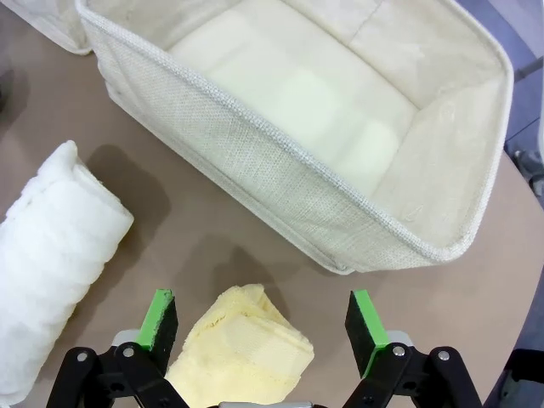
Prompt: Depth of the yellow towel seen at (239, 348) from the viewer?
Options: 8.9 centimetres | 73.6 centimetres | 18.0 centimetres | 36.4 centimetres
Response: 18.0 centimetres

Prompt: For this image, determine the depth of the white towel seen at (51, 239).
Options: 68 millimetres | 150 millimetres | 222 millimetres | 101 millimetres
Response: 150 millimetres

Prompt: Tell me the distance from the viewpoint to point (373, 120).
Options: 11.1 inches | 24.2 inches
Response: 11.1 inches

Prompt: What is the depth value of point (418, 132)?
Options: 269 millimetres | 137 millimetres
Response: 269 millimetres

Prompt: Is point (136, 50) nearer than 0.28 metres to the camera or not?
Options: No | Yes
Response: Yes

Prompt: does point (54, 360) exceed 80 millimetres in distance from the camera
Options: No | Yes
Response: Yes

